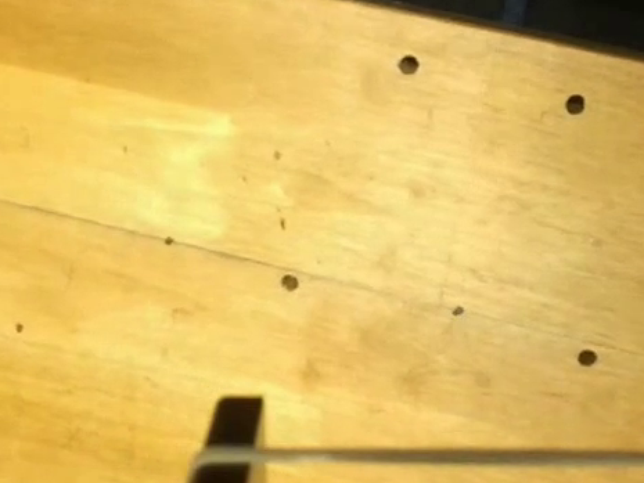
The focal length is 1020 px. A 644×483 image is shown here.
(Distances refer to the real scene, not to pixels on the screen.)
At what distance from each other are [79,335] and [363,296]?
0.173 metres

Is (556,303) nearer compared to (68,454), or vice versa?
(556,303)

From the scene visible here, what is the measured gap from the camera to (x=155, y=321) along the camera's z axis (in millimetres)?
575

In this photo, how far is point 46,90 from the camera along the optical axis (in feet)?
1.768

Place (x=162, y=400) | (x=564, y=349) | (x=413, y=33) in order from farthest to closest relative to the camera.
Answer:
(x=162, y=400) → (x=564, y=349) → (x=413, y=33)

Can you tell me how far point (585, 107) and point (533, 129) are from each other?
1.01 inches

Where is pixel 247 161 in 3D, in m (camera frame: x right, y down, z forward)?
(-0.038, -0.041, 0.525)

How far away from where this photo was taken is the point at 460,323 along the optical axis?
1.736ft

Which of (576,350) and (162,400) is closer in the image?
(576,350)

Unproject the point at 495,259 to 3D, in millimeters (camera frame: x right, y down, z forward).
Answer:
(87, 9, 511)

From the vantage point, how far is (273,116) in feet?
1.684

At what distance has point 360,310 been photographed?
0.541m

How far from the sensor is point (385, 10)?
482mm

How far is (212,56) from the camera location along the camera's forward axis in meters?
0.509

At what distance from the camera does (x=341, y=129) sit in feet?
1.661

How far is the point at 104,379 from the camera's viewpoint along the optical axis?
1.966ft

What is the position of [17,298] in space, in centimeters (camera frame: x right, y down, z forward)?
(-17.7, 3.3, 59.3)

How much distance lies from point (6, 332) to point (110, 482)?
113mm

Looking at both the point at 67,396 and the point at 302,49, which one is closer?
the point at 302,49

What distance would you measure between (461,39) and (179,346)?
23.5 centimetres

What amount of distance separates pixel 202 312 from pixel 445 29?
20.5cm

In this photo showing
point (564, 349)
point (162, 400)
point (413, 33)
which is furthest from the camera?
point (162, 400)

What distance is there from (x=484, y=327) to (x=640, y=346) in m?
0.079
